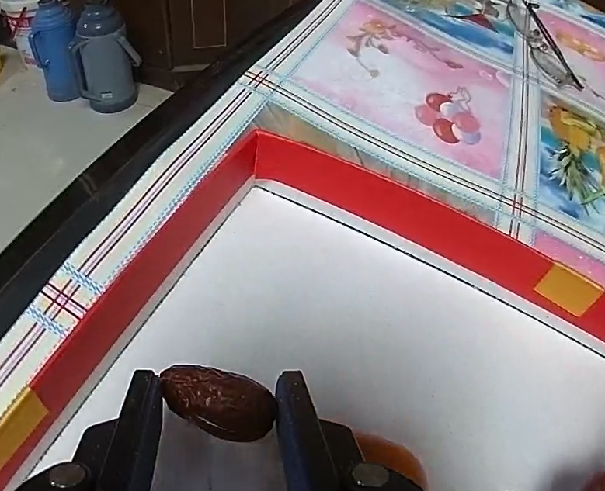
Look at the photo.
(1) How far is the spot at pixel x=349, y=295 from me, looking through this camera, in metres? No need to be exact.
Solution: 0.16 metres.
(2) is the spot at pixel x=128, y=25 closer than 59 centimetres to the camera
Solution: No
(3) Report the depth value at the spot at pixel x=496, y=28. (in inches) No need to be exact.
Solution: I'd say 13 inches.
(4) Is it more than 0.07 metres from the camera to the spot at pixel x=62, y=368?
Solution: Yes
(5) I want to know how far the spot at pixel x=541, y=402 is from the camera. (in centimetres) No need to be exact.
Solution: Close to 14 centimetres.
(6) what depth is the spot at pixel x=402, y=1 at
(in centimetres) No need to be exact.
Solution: Estimated at 32 centimetres.
